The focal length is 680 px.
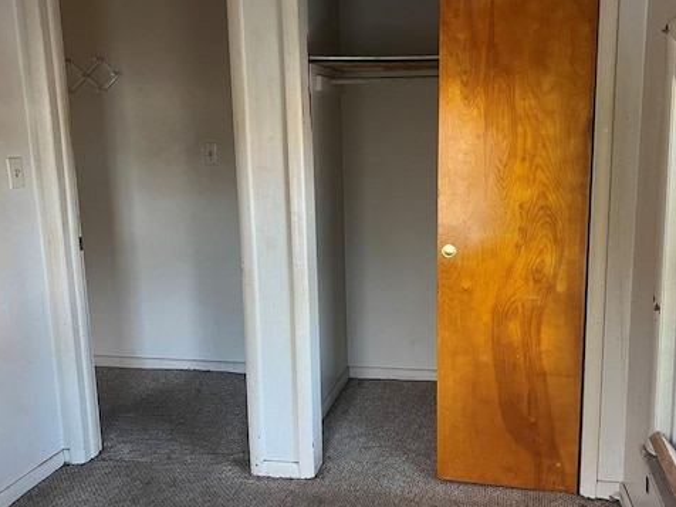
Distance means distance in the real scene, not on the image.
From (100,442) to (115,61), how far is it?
1987 mm

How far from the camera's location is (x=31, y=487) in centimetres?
271

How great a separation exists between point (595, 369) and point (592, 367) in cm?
1

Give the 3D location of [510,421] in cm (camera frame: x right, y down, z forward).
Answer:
(64, 62, 251)

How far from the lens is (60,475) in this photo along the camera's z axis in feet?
9.23

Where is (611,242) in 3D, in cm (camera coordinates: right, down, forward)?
(93, -4, 226)

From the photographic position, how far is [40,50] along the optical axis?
2.63m

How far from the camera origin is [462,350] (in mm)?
2498

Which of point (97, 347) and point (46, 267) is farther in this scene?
point (97, 347)

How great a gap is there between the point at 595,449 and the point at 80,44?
10.6 feet

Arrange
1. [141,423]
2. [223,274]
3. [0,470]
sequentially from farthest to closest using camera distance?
[223,274] > [141,423] > [0,470]

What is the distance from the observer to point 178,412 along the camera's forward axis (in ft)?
11.1

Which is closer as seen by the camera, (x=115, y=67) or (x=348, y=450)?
(x=348, y=450)

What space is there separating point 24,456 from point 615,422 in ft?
7.22

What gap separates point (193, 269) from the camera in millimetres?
3872

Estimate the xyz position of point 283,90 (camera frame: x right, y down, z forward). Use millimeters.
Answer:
(-192, -578, 2428)

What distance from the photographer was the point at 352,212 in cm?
353

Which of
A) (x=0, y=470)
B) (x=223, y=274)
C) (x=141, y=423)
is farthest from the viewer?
(x=223, y=274)

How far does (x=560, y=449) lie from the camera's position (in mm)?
2483

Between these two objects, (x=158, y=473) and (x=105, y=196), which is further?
(x=105, y=196)

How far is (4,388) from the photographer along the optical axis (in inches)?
102

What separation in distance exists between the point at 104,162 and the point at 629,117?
2.80 metres

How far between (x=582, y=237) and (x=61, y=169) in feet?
6.51
